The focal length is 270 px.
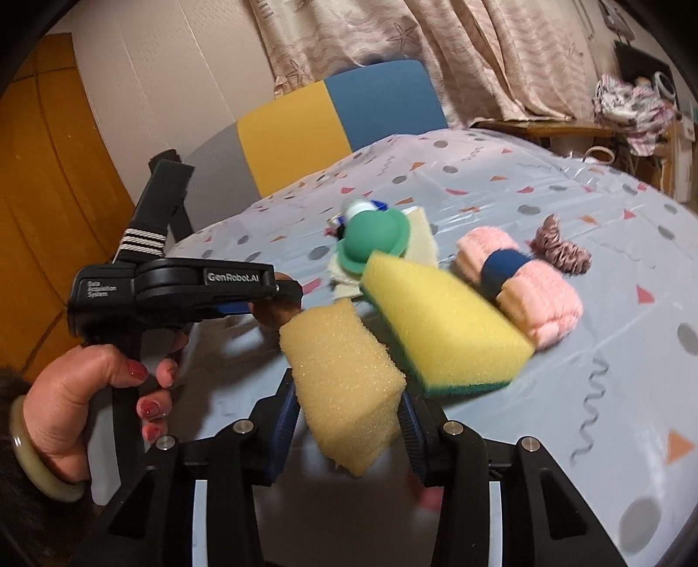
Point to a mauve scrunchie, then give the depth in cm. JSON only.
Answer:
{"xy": [560, 246], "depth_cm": 17.5}

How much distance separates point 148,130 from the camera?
919 mm

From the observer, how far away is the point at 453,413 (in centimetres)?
13.6

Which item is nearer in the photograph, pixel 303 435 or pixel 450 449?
pixel 450 449

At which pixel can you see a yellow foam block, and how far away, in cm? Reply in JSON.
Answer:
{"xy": [343, 384], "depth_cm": 9.9}

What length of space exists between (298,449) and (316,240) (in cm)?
30.3

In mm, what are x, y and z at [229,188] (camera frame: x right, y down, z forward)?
(-474, -473, 940)

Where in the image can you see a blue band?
[502,271]

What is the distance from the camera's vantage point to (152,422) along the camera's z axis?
4.59 inches

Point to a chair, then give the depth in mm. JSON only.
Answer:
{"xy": [331, 118], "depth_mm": 794}

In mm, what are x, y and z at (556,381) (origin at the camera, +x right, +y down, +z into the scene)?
(126, 46, 120)

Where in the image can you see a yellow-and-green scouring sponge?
(440,331)

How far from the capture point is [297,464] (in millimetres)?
141

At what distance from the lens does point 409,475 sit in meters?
0.118

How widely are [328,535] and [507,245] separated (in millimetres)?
229

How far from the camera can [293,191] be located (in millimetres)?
829

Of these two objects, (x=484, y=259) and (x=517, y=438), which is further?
(x=484, y=259)

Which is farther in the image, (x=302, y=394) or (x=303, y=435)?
(x=303, y=435)

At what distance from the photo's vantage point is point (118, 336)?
0.361ft

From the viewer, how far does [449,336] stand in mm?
107

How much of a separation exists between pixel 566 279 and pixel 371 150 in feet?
2.192

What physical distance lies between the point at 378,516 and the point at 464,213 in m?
0.329
